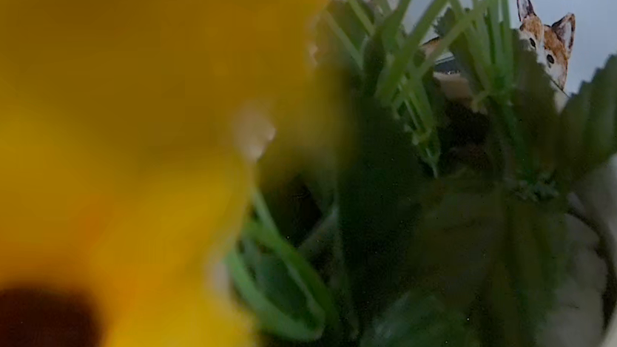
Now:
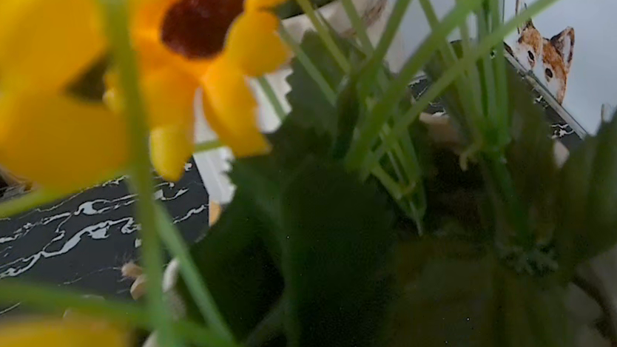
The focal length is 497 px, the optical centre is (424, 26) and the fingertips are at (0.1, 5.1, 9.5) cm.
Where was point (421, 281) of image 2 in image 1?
[440, 210]
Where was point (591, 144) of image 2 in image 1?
[587, 89]
